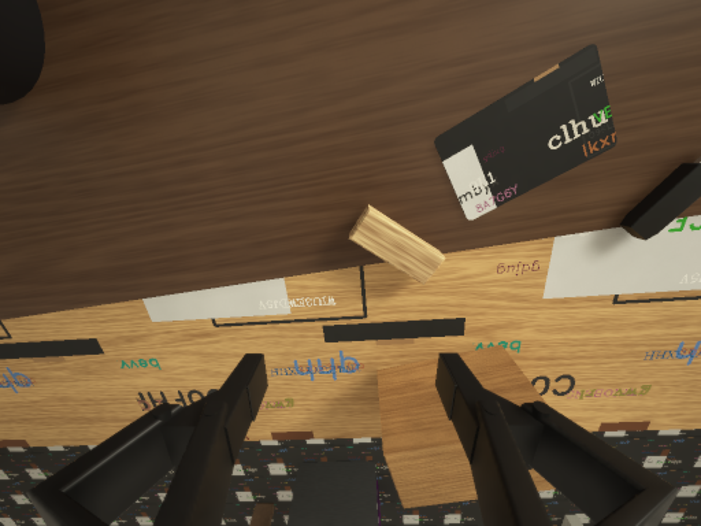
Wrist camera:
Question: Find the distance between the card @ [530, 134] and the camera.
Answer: 5.7 inches.

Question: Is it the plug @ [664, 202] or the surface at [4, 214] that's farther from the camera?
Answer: The surface at [4, 214].

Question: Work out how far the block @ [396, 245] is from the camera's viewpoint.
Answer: 6.1 inches.

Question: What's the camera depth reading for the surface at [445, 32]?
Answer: 5.1 inches.

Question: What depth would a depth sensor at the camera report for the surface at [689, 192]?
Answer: 5.6 inches.

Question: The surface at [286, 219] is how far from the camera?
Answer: 6.6 inches.

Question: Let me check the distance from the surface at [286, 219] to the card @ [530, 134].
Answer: 5.8 inches.

